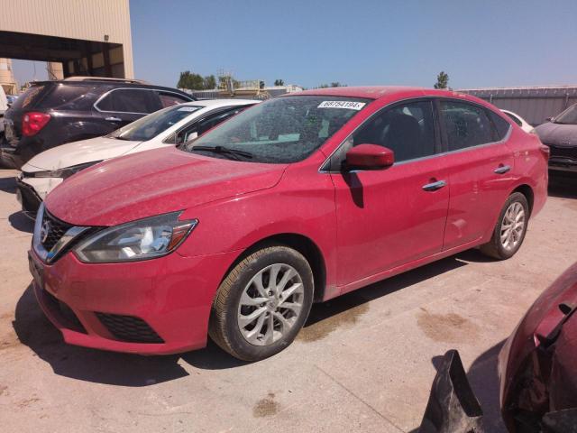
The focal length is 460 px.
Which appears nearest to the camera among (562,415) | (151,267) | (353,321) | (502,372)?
(562,415)

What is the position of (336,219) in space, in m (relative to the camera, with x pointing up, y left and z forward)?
(-0.02, -0.31, 2.99)

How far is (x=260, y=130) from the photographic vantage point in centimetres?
357

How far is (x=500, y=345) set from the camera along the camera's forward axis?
3.11 metres

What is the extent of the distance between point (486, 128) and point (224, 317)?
3061 millimetres

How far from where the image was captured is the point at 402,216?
11.0ft

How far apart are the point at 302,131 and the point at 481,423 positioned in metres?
2.27

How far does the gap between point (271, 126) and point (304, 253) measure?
1.11 meters

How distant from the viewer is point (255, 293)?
2.75 metres

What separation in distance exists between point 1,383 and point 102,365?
53 cm

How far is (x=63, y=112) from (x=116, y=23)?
16.7 m

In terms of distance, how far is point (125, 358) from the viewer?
2.91m

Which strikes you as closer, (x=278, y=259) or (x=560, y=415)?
(x=560, y=415)

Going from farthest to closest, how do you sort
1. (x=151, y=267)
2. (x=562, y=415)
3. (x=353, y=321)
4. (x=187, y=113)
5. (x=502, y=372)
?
(x=187, y=113)
(x=353, y=321)
(x=151, y=267)
(x=502, y=372)
(x=562, y=415)

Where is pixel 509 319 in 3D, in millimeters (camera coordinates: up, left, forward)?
(-778, -1669, 3480)

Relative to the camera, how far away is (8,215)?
19.5 feet

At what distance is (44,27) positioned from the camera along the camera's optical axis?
62.0 feet

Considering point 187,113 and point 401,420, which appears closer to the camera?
point 401,420

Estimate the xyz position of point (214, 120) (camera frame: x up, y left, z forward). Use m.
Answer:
(1.18, 0.91, 5.67)

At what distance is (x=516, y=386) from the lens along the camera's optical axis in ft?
5.63

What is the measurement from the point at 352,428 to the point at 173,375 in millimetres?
1094

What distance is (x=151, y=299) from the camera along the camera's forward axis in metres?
2.36
